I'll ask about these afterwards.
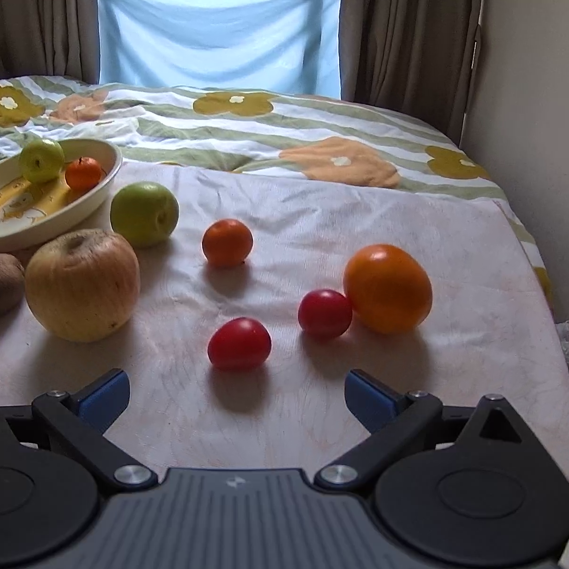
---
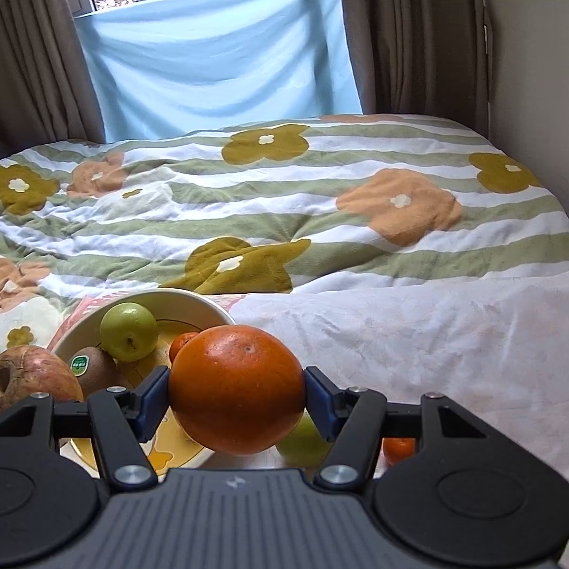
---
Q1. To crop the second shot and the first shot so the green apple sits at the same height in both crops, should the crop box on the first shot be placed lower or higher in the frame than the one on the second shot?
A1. higher

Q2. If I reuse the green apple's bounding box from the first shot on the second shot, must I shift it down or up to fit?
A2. down

